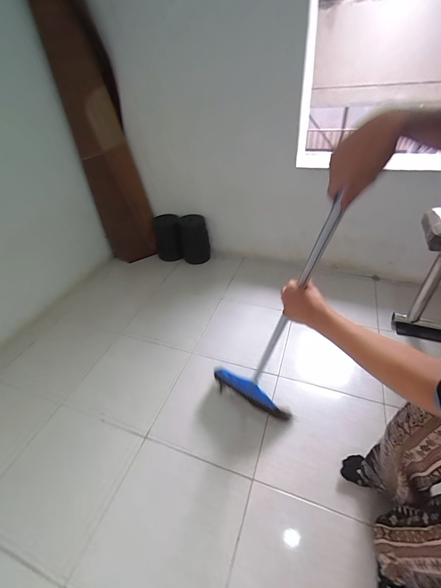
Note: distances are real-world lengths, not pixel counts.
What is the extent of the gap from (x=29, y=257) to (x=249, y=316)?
147.4 centimetres

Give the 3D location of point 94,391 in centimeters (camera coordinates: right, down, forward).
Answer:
(-51.2, 39.6, 112.9)

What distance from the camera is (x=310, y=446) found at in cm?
92.8

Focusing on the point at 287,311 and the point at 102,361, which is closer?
the point at 287,311

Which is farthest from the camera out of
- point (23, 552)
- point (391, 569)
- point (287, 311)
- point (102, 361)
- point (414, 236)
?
point (414, 236)

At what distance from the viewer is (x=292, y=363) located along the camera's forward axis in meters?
1.164

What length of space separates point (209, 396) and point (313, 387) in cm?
41.6

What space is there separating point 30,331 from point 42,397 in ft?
1.275

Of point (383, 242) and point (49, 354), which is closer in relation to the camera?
point (49, 354)

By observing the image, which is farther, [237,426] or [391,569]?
[237,426]

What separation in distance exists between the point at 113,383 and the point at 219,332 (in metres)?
0.516

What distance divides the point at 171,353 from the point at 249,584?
2.594 ft

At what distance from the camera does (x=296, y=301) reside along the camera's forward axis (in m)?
0.497

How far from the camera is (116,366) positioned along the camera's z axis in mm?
1206

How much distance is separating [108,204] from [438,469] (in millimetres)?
1855

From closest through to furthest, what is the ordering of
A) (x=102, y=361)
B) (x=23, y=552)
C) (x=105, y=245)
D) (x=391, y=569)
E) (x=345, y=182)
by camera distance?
(x=345, y=182) < (x=391, y=569) < (x=23, y=552) < (x=102, y=361) < (x=105, y=245)

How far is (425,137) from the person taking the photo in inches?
12.43

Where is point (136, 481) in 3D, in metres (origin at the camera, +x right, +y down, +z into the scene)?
(-0.265, 0.593, 0.880)

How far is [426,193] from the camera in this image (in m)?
1.316

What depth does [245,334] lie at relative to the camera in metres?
1.341

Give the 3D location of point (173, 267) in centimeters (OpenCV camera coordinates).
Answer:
(-30.7, -17.4, 180.9)

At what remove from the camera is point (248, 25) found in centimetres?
73.9

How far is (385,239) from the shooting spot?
4.832ft
